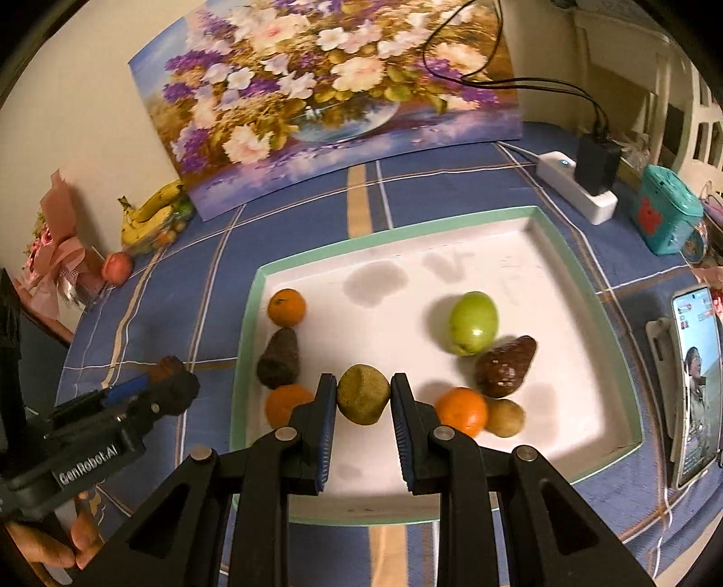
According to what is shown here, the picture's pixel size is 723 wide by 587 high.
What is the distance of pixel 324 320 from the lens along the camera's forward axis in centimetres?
24.4

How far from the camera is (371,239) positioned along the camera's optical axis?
250mm

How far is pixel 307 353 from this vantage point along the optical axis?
23.2 cm

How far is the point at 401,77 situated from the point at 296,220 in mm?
258

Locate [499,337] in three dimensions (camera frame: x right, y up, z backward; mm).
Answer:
(106, -21, -191)

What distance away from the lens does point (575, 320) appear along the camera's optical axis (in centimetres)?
17.6

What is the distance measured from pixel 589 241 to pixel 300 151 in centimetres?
40.4

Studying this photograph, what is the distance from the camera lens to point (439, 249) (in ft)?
0.825

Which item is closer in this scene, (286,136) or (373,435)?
(373,435)

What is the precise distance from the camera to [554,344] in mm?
174

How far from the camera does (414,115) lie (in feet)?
1.068

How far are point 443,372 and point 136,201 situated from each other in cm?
70.6

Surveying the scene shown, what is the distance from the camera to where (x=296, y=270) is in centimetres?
27.2

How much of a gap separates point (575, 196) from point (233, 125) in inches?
19.00

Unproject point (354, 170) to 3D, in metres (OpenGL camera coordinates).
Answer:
(-0.008, 0.207, -0.377)

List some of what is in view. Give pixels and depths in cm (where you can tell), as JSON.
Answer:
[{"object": "tray", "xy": [253, 307], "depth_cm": 24.9}, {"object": "dark avocado", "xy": [279, 359], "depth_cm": 19.9}, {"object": "green fruit", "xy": [473, 322], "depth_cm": 17.0}, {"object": "phone", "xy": [696, 379]}, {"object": "teal box", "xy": [669, 212]}, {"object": "flower painting", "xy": [335, 90], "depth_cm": 30.1}]

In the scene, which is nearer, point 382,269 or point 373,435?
point 373,435

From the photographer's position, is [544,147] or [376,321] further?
[544,147]
